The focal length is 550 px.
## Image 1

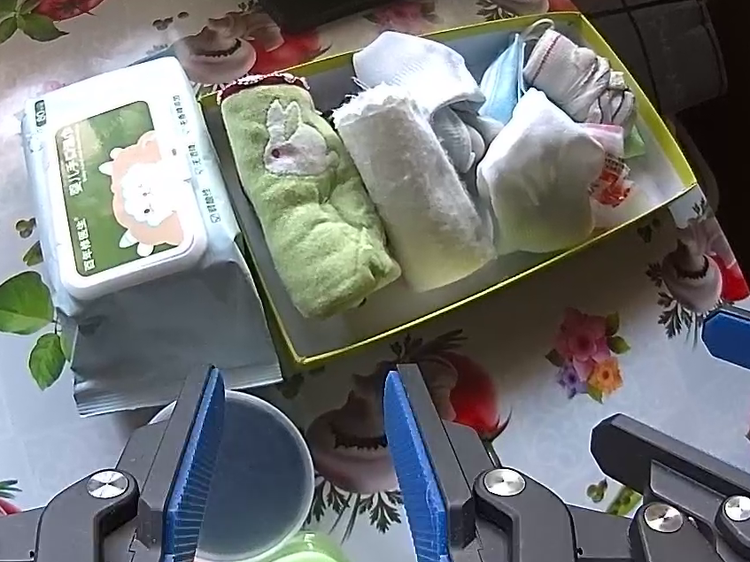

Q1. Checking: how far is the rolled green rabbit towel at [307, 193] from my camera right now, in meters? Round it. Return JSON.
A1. {"result_m": 0.24}

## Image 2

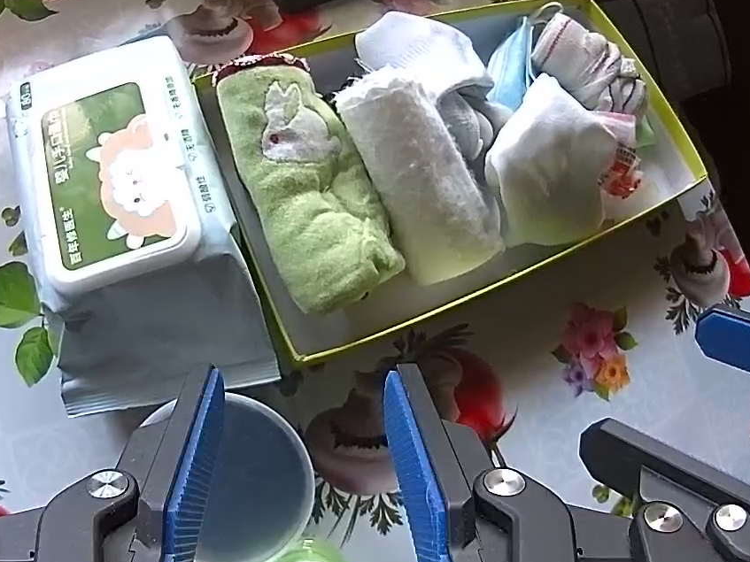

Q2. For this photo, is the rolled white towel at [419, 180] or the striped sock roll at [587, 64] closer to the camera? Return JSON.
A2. {"result": "rolled white towel"}

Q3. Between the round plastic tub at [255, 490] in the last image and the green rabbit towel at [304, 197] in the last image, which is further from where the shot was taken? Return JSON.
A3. {"result": "green rabbit towel"}

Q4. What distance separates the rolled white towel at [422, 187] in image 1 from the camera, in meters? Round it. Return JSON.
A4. {"result_m": 0.25}

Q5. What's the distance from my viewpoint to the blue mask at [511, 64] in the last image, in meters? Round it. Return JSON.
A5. {"result_m": 0.30}

